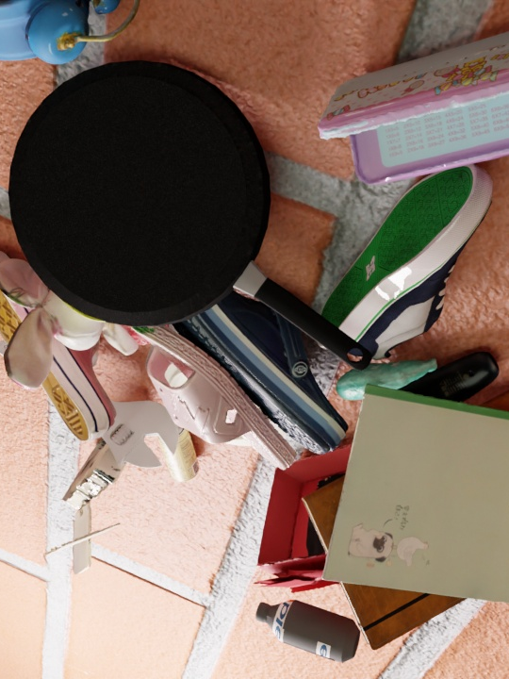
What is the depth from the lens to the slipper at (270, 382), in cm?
85.4
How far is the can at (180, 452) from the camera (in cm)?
107.0
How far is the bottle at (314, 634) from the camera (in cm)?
91.2
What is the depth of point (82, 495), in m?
1.034
